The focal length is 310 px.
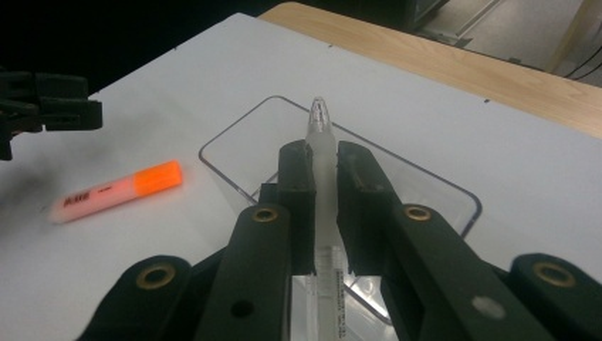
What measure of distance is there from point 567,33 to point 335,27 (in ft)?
4.245

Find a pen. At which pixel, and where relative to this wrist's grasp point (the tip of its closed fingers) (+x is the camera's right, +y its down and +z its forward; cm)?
(321, 152), offset (-0.2, -1.2, -1.1)

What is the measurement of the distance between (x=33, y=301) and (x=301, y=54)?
0.365 m

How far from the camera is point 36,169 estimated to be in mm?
332

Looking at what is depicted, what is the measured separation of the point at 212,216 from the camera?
262mm

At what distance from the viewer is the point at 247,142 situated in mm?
313

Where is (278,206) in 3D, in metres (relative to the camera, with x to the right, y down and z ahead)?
(-0.005, 0.009, 0.078)

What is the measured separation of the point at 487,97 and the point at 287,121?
219 mm

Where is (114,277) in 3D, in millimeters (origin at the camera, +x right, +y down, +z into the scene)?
(-145, 84, 238)

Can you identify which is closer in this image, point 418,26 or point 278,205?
point 278,205

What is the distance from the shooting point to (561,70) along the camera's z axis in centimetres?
130.0

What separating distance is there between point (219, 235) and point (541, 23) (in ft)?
6.500

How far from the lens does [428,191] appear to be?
24.8 cm

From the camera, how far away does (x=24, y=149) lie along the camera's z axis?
1.171ft

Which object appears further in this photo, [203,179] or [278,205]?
[203,179]

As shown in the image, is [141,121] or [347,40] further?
[347,40]

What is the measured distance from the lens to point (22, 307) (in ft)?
0.764

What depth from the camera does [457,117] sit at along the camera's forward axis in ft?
0.964
